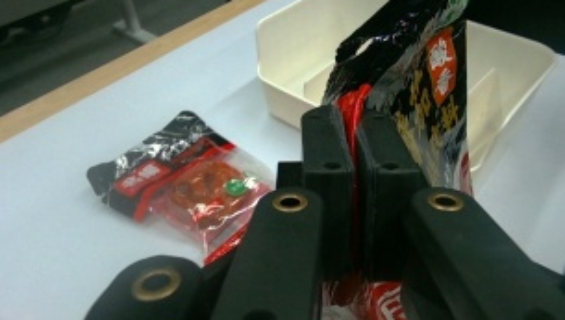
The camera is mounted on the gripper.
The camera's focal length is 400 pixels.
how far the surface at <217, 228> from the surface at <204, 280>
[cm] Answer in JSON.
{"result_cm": 24.9}

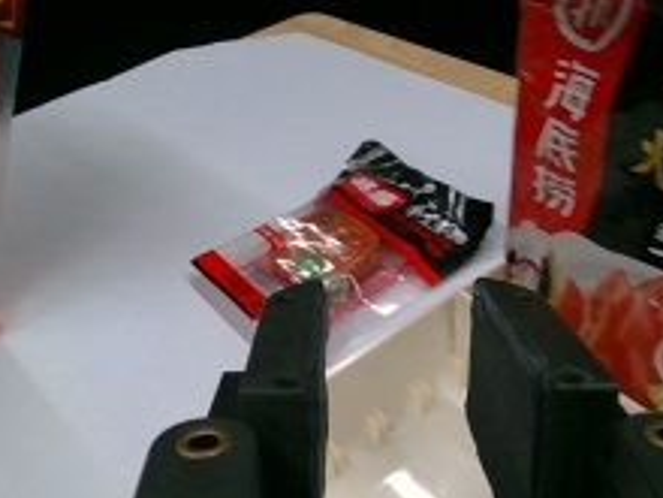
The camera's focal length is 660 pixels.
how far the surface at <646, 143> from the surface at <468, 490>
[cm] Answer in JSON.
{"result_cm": 14.9}

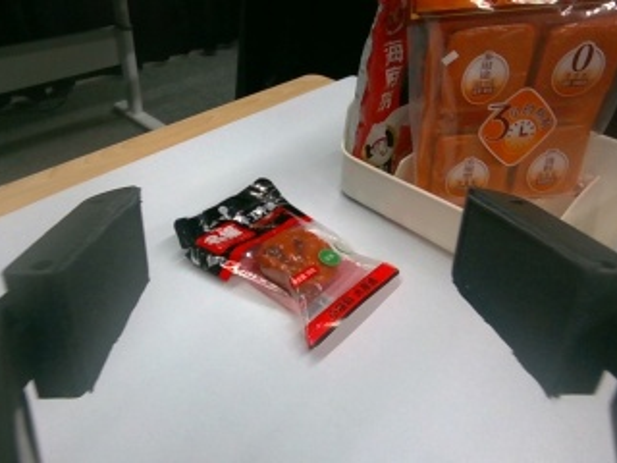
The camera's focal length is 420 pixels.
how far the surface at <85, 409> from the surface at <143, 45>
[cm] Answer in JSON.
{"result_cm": 243.6}

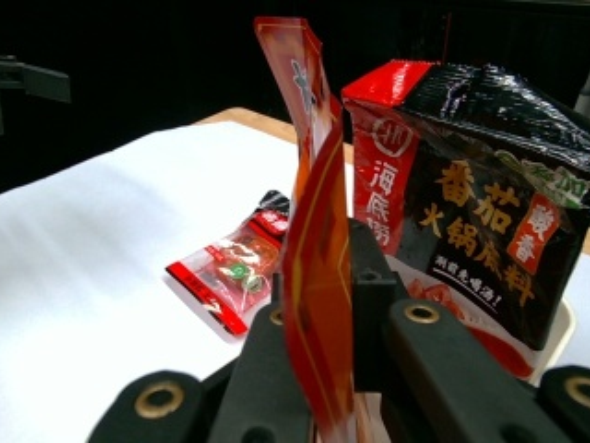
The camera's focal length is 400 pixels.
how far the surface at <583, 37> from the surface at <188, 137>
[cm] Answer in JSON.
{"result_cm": 174.7}

